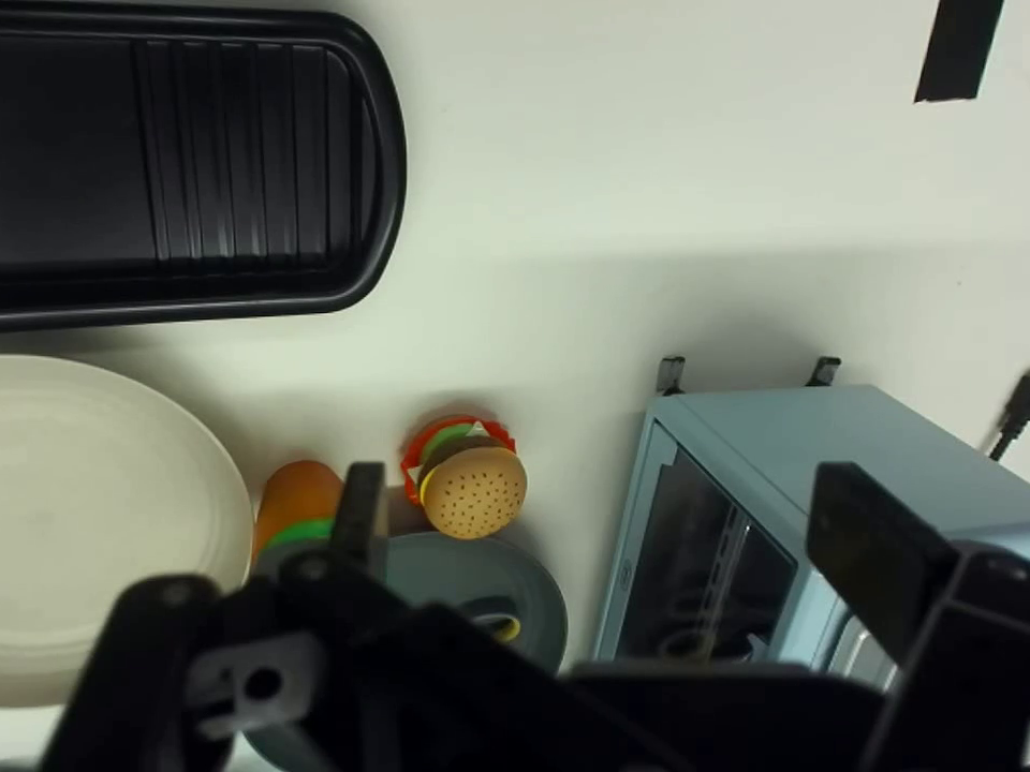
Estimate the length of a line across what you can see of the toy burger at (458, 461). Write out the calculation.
True size ≈ 8.0 cm
Opposite edges: (442, 418), (486, 536)
Size in pixels = √((486 - 442)² + (536 - 418)²) = 126 px
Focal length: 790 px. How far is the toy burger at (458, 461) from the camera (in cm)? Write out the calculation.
Distance from the camera = focal length × true size / size in pixels = 790 × 8.0 / 126 = 50.2 cm
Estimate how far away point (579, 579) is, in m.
0.63
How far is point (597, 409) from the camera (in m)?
0.56
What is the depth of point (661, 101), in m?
0.46
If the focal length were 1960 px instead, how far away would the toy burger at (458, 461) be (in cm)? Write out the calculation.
Distance from the camera = focal length × true size / size in pixels = 1960 × 8.0 / 126 = 124.4 cm
